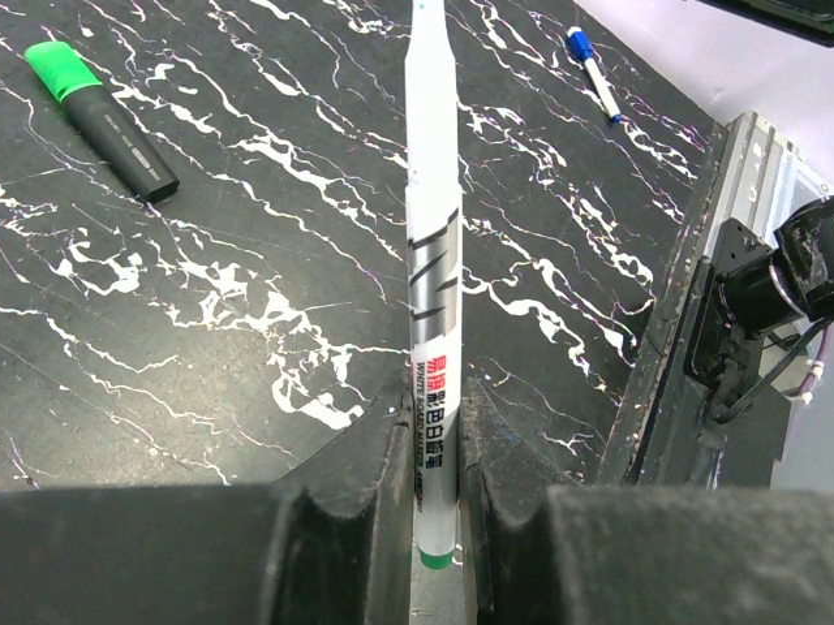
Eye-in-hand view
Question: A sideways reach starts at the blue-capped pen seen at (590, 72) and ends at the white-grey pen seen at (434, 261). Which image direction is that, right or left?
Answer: left

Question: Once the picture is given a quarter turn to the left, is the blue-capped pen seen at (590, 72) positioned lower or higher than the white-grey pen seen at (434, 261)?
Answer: higher

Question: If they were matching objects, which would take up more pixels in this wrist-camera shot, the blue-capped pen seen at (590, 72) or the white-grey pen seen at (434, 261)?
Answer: the white-grey pen

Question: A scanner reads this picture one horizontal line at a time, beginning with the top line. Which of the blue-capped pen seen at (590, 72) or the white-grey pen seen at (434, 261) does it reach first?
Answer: the blue-capped pen

